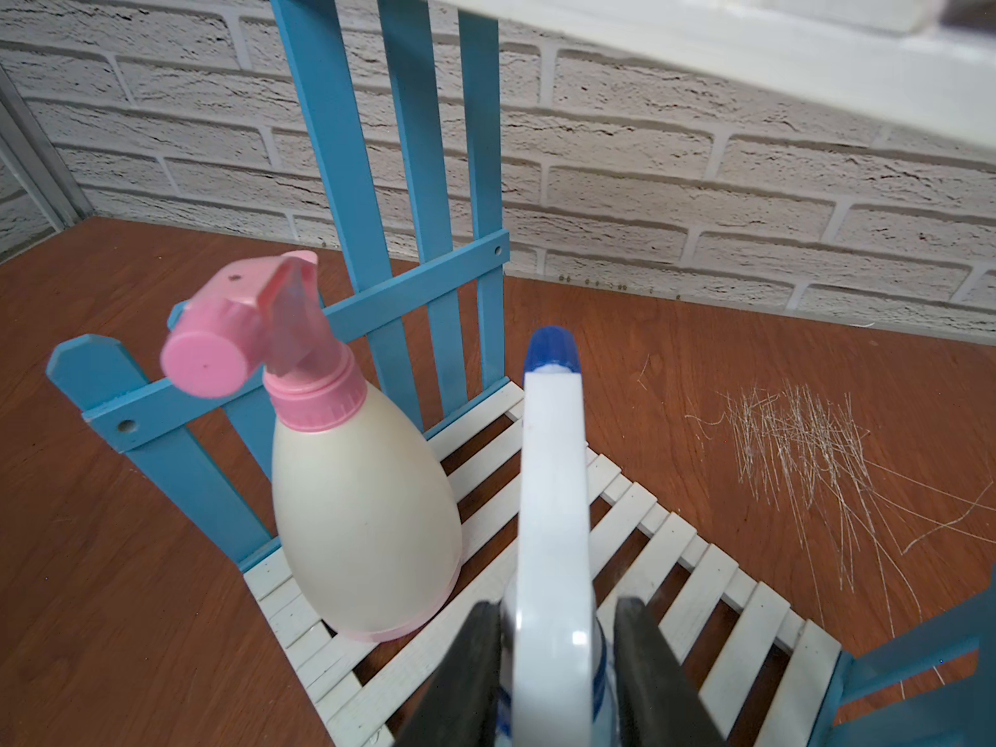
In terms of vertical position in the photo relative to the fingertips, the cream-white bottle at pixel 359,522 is further up.
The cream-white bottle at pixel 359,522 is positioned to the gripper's left.
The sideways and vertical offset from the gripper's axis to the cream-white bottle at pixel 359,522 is 0.089 m to the left and 0.049 m down.
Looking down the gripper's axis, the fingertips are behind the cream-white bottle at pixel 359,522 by 0.080 m.
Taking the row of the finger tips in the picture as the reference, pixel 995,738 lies below it.
